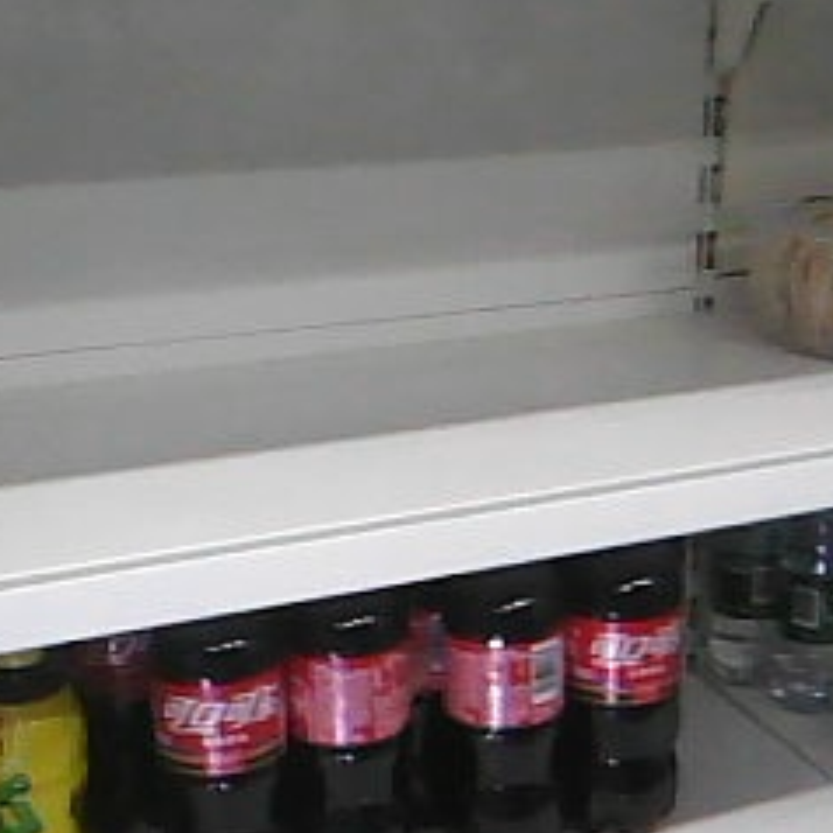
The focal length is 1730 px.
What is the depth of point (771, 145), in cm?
125.9
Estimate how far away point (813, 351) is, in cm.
114.2
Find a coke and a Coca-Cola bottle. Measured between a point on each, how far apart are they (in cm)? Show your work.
Coke: pixel (351, 670), depth ≈ 102.6 cm
Coca-Cola bottle: pixel (624, 596), depth ≈ 107.5 cm
Offset in the image plane ≈ 17.0 cm
Depth offset = 107.5 - 102.6 = 4.9 cm
Total distance = √(offset in the image plane² + depth offset²) = √(17.0² + 4.9²) = 17.7 cm
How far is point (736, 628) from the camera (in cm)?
134.1
